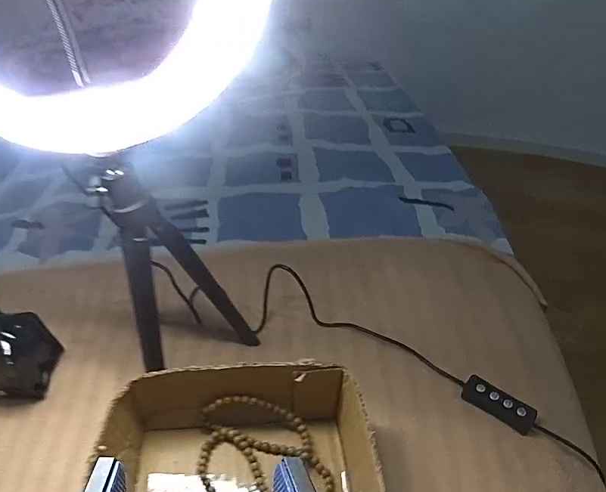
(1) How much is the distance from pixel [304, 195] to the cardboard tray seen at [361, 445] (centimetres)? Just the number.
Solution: 43.3
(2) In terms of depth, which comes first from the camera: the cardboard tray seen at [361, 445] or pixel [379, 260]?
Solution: cardboard tray seen at [361, 445]
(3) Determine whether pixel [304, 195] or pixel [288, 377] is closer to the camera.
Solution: pixel [288, 377]
